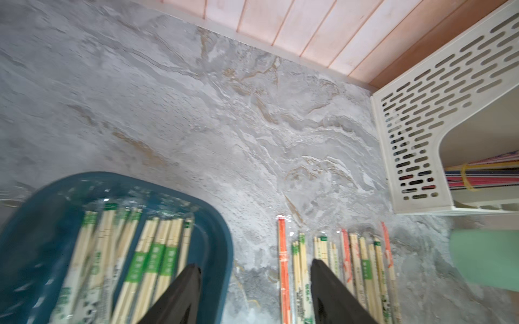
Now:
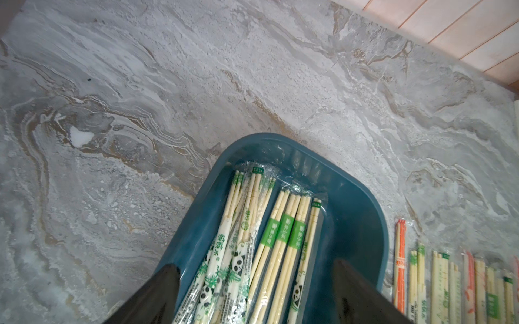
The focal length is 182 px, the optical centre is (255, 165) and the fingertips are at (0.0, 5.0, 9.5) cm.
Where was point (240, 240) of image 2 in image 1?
[91, 286]
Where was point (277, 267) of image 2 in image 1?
[146, 301]
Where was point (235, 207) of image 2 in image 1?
[87, 251]
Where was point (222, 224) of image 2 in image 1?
[69, 275]
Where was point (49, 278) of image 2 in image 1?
out of view
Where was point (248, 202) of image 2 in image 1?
[100, 242]
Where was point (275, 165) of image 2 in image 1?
[134, 196]
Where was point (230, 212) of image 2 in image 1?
[80, 258]
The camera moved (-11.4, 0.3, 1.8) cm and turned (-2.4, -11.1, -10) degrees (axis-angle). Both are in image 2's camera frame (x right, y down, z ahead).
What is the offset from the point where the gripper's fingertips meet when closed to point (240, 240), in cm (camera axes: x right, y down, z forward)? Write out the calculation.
Match in image 1: (91, 286)
Lens distortion: small
Without the rotation = (91, 286) rotated by (2.4, 11.1, 10) degrees = (134, 237)
Disparity in x = 134 − 240 = -106 px
Pixels from centre = 134 − 255 = -121 px
Depth = (focal length × move right − pixels from centre × move ahead) / disparity = (182 × (-11.4) − (-121) × 1.8) / (-106) = (-2074.8 − (-217.8)) / (-106) = -1857 / (-106) = 17.5 cm
Right of the camera ≈ -1.4 cm
Down from the camera ≈ 6.7 cm
From the fingertips = (right, down, depth) − fingertips = (-1.4, 6.7, 17.5) − (0.0, 5.0, 9.5) = (-1.4, 1.7, 8.0) cm
Between the fingers? no
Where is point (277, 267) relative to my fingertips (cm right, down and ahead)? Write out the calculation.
Match in image 1: (146, 301)
Lens distortion: small
Without the rotation = (146, 301) rotated by (2.4, 11.1, 10) degrees = (173, 262)
Disparity in x = 173 − 277 = -104 px
Pixels from centre = 173 − 255 = -82 px
Depth = (focal length × move right − pixels from centre × move ahead) / disparity = (182 × (-11.4) − (-82) × 1.8) / (-104) = (-2074.8 − (-147.6)) / (-104) = -1927.2 / (-104) = 18.5 cm
Right of the camera ≈ 2.3 cm
Down from the camera ≈ 9.7 cm
From the fingertips = (right, down, depth) − fingertips = (2.3, 9.7, 18.5) − (0.0, 5.0, 9.5) = (2.3, 4.7, 9.0) cm
Between the fingers? no
